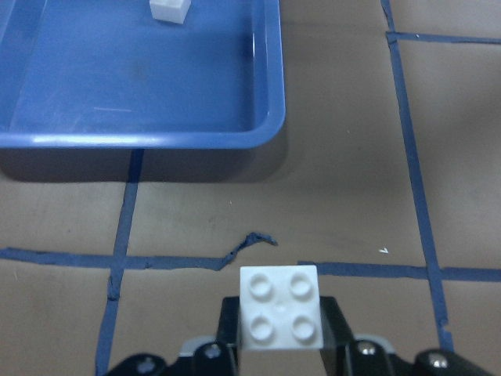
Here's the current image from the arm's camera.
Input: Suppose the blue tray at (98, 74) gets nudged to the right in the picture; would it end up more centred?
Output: yes
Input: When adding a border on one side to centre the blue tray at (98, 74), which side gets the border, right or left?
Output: left
